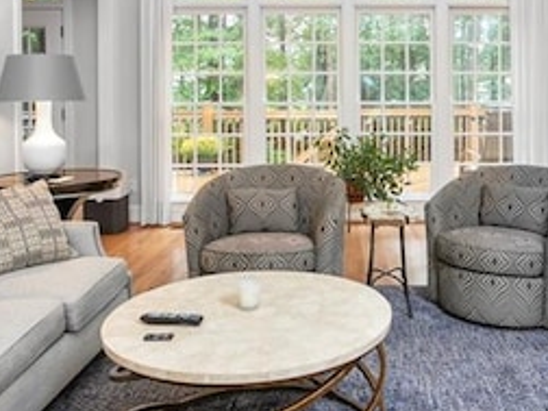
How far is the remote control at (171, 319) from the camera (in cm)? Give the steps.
Opposite edges: (139, 318), (203, 319)
True size across the line of sight ≈ 21.8 cm
Size in pixels = √((203 − 139)² + (319 − 318)²) = 64 px
Focal length ≈ 650 px
Depth = focal length × true size / size in pixels = 650 × 21.8 / 64 = 221.4 cm
